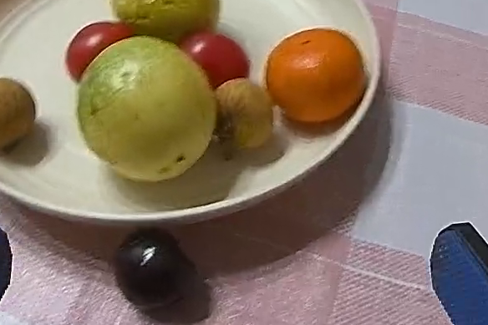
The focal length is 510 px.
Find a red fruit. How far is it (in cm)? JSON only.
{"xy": [93, 35], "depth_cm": 20.0}
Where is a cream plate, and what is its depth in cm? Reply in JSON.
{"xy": [13, 27], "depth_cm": 24.9}
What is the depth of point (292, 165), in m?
0.185
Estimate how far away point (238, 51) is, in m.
0.201
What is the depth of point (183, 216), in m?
0.148
